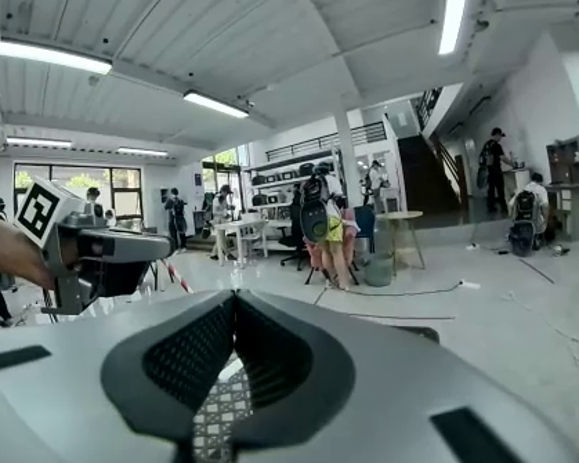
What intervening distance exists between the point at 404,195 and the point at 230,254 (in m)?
4.424

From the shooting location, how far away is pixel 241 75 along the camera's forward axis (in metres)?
2.261

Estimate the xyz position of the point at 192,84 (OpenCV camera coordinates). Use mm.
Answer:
(-1275, -2009, 2208)

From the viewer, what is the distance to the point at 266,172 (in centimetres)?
420.7

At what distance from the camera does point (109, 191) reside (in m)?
4.046

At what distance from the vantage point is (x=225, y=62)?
6.313 feet

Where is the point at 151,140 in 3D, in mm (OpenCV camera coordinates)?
(-2824, -1836, 3408)

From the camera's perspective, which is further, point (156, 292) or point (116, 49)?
point (156, 292)

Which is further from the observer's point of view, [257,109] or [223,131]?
[223,131]

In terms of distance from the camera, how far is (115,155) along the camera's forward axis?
3.874 m

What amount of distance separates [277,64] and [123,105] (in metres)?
2.437

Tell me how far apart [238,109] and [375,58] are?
2116 mm

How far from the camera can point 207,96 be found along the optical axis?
2.127 metres

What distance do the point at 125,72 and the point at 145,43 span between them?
430 mm

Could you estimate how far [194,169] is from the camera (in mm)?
4812

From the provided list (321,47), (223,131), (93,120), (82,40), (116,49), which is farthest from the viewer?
(223,131)

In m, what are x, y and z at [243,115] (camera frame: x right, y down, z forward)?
(-0.654, -1.781, 2.831)

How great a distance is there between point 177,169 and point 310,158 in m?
3.367

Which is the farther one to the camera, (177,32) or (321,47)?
(321,47)

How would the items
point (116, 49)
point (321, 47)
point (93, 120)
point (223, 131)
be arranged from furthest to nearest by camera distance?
1. point (223, 131)
2. point (93, 120)
3. point (321, 47)
4. point (116, 49)

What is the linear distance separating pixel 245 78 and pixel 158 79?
3.916 feet

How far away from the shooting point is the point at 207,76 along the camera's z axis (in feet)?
6.958

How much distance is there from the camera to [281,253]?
4100 mm
